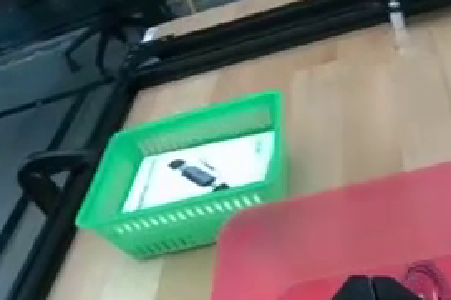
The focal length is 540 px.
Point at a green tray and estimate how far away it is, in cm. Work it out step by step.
Location: (174, 226)
Edges: (79, 211), (283, 154)
Apparent size = sqrt((283 - 79)^2 + (211 - 154)^2) = 212 px
Actual size ≈ 15.3 cm
Distance = focal length * actual size / apparent size = 540 * 15.3 / 212 = 39.0 cm
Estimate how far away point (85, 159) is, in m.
0.51
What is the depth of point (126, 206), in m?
0.43
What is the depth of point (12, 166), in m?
2.42
